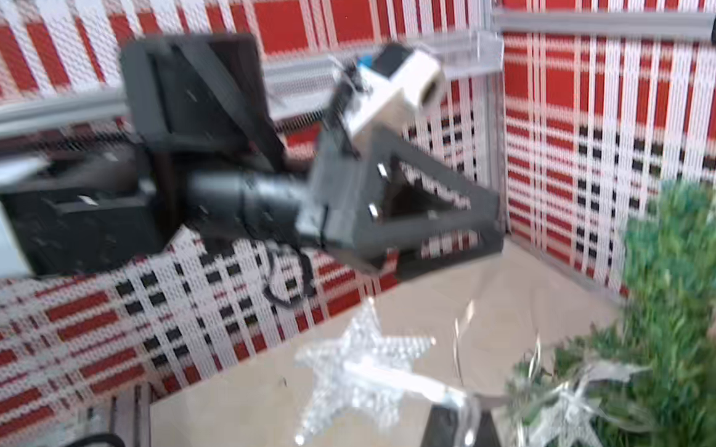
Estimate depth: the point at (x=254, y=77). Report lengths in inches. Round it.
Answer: 10 inches
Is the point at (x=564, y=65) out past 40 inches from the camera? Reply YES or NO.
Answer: NO
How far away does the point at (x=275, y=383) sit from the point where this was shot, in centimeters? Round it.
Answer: 71 centimeters
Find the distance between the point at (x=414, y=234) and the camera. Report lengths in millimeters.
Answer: 221 millimeters
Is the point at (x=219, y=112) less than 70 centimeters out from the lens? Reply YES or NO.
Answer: YES
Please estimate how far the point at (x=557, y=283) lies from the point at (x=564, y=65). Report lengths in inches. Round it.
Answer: 15 inches
